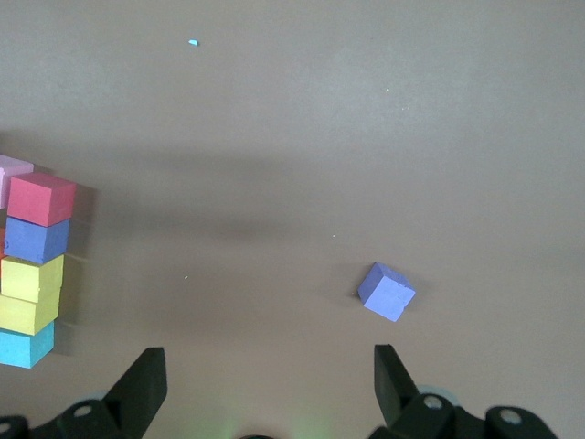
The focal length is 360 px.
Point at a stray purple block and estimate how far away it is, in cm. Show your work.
Pixel: (386, 292)
Edge pixels: (364, 278), (406, 306)
Size in the image = √((406 - 364)² + (306 - 278)²) = 50 px
True size ≈ 7.8 cm
Distance from the camera = focal length · true size / size in the image = 360 · 7.8 / 50 = 56.2 cm
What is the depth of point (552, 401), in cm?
64.2
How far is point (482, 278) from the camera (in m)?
0.585
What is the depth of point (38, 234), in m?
0.525
